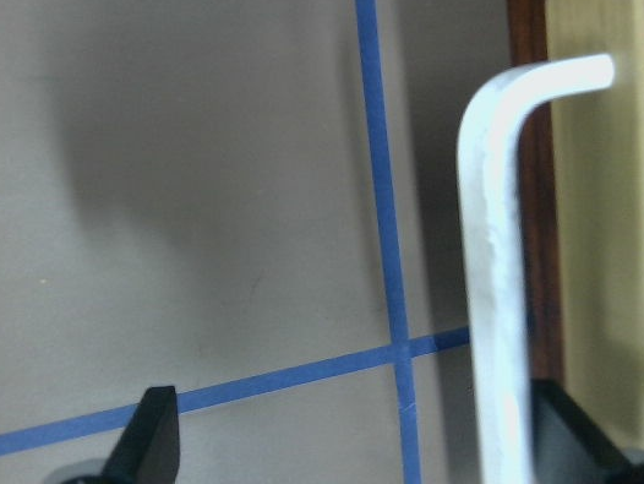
To be in line with the whitish handle at pixel (496, 264), the fingertips should slide 3.3 cm right.
In the camera picture, the vertical way to aim at the whitish handle at pixel (496, 264) is up.
The distance from the camera to the whitish handle at pixel (496, 264) is 13.4 cm.
